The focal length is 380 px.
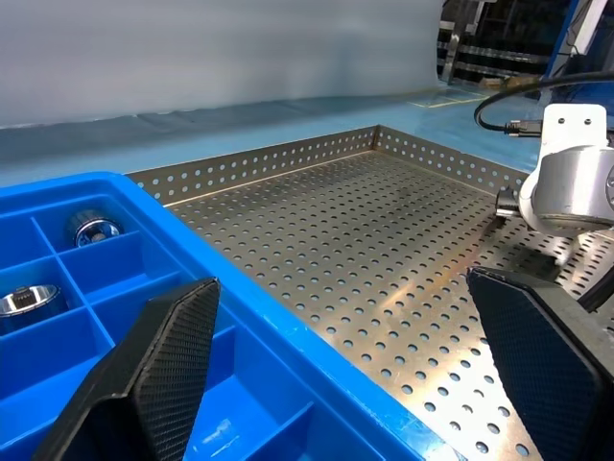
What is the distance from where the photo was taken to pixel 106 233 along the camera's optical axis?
300mm

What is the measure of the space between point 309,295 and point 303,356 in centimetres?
12.7

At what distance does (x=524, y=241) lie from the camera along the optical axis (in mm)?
409

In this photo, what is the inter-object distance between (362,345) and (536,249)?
256mm

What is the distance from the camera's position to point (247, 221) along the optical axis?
0.386m

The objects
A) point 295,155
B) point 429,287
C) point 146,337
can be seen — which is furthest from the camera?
point 295,155

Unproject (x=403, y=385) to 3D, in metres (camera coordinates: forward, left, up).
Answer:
(0.234, -0.060, -0.095)

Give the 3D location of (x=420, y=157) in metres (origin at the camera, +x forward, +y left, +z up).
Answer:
(0.583, -0.175, 0.117)

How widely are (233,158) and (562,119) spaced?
0.342 m

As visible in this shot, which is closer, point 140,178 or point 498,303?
point 498,303

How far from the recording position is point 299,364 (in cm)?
17.2

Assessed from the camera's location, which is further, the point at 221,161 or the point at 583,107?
the point at 221,161

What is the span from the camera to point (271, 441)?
0.153m

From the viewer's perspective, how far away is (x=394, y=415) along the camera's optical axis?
147 mm

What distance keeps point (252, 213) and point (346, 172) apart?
184 millimetres

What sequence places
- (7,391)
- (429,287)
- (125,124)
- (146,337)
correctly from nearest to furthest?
(146,337) → (7,391) → (429,287) → (125,124)

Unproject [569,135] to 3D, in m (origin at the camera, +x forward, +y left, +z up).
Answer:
(0.337, -0.236, 0.088)

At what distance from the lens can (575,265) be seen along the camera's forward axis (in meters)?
0.376

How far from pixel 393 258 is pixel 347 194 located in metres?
0.139

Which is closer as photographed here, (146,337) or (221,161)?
(146,337)

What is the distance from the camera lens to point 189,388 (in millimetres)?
82

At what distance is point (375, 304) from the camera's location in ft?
0.967

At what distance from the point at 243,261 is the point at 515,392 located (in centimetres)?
26.3
